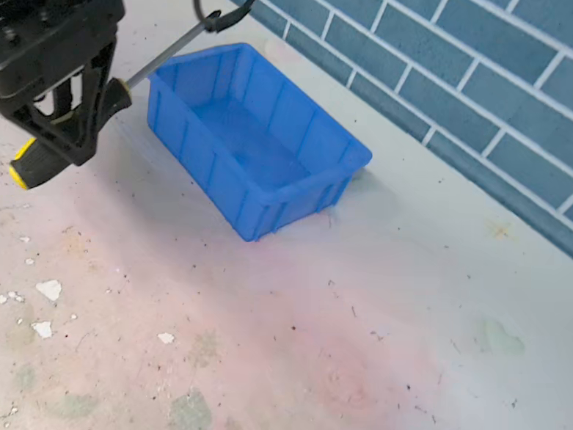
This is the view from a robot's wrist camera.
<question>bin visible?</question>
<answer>yes</answer>
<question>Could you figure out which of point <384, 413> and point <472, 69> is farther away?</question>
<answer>That's point <472, 69>.</answer>
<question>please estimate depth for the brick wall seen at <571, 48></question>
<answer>The depth is 57.1 cm.</answer>
